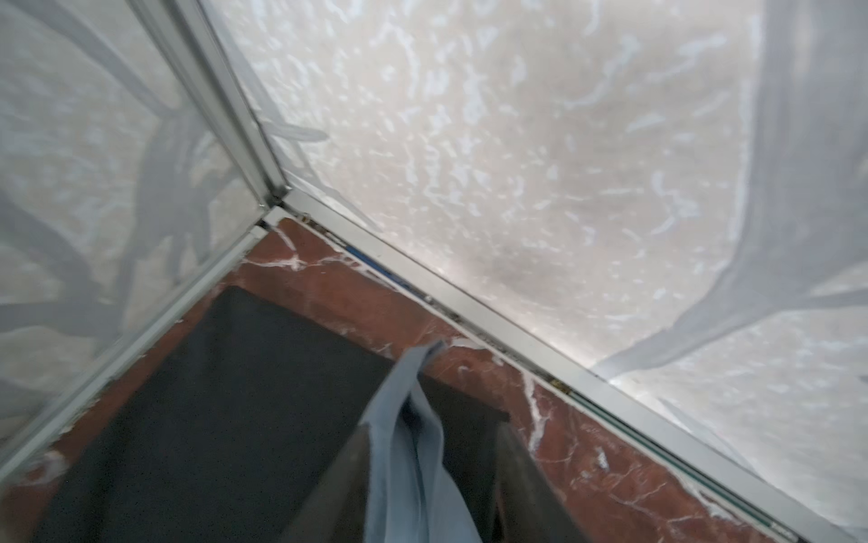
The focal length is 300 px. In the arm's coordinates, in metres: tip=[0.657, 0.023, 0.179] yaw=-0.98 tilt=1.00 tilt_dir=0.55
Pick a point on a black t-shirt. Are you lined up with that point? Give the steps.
Black t-shirt: at (225, 399)
Spot straight below the gripper: (415, 455)
Error right in the image ≈ -0.133 m
Error up in the image ≈ 0.031 m
Image right, in the arm's axes = (cos(yaw), sin(yaw)) = (cos(-0.98), sin(-0.98)) = (0.557, -0.830)
Image up, in the arm's axes = (-sin(yaw), cos(yaw)) = (0.830, 0.557)
Move = error right × image right + error up × image up = -0.133 × (0.557, -0.830) + 0.031 × (0.830, 0.557) = (-0.048, 0.128) m
New position = tip + move = (0.657, 0.023) + (-0.048, 0.128) = (0.609, 0.151) m
Distance to move = √((-0.048)² + 0.128²) = 0.137 m
Lined up (within 0.02 m)? 0.137 ≥ 0.02, so no
